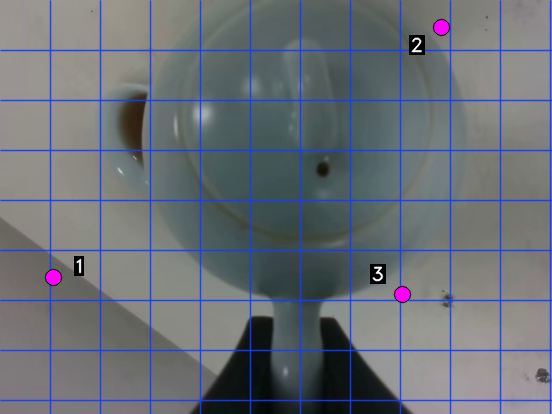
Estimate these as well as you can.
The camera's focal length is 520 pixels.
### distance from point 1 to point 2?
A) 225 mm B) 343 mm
B)

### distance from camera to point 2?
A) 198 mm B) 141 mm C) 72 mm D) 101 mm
A)

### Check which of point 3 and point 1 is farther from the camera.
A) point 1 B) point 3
A)

